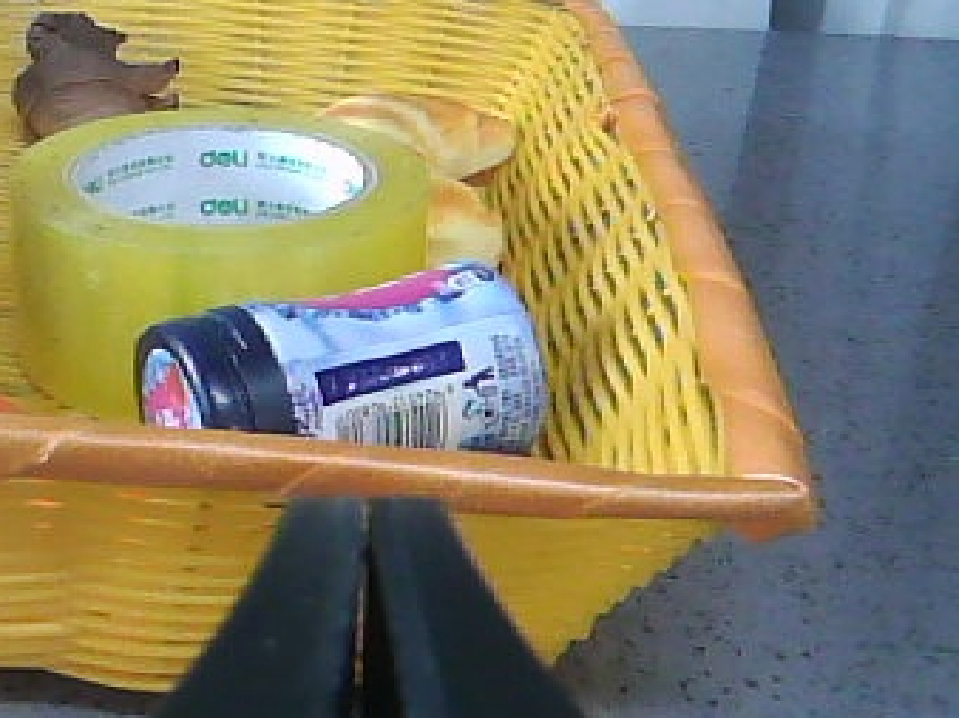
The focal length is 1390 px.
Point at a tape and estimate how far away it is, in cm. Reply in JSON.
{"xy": [154, 194], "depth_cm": 39.8}
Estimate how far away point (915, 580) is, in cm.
31.7
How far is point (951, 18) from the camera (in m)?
0.754
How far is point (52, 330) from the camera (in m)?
0.343
